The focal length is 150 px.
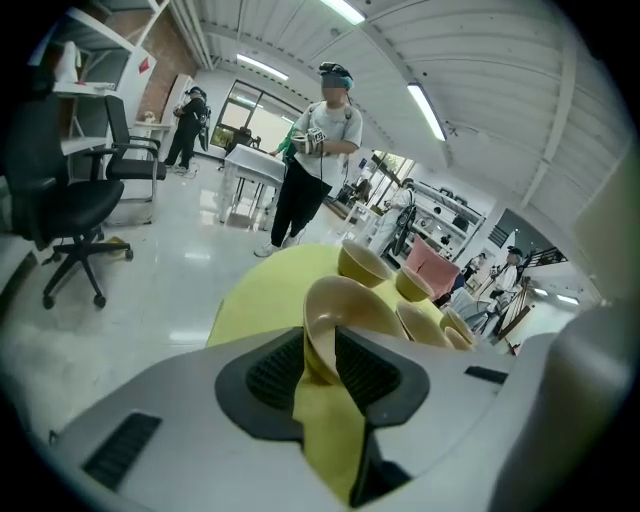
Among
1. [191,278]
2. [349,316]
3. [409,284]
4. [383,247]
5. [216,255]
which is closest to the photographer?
[349,316]

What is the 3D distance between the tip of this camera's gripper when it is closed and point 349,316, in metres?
0.078

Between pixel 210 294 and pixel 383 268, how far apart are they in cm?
112.9

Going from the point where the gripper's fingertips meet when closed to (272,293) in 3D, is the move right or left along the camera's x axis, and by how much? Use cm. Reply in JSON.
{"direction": "left", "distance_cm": 6.4}

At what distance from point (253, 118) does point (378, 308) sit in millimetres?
5701

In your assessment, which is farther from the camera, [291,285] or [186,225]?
[186,225]

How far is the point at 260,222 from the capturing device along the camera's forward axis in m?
2.059

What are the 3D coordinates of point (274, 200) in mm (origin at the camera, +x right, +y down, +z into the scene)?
(-504, -599, 1657)

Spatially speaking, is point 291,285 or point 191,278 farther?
point 191,278

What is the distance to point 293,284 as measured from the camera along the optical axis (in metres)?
0.206

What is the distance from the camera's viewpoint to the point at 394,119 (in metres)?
2.685

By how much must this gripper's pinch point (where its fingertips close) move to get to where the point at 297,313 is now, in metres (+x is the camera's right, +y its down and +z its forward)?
(-0.032, 0.019, 0.060)

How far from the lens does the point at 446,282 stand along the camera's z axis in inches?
51.47

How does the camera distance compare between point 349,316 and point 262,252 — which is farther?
point 262,252

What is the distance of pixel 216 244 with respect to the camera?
1.321 metres

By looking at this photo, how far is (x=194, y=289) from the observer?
0.880 metres

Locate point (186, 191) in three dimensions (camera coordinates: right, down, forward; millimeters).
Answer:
(-1993, -922, 1767)

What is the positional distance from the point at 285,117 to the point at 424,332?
5913 mm

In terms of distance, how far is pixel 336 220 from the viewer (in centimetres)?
421.9

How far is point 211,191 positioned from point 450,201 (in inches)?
181.77

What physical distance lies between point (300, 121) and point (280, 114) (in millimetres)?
4426

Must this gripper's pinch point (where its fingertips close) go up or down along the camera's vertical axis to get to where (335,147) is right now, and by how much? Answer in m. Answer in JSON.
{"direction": "up", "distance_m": 0.785}

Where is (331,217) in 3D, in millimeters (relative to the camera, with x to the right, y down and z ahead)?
(382, -1006, 4279)

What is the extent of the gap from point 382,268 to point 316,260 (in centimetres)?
13.8

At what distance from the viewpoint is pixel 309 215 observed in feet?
4.255

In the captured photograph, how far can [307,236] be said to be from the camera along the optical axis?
7.810 feet

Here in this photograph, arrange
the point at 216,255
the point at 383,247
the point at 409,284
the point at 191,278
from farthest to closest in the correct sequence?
the point at 383,247, the point at 216,255, the point at 191,278, the point at 409,284
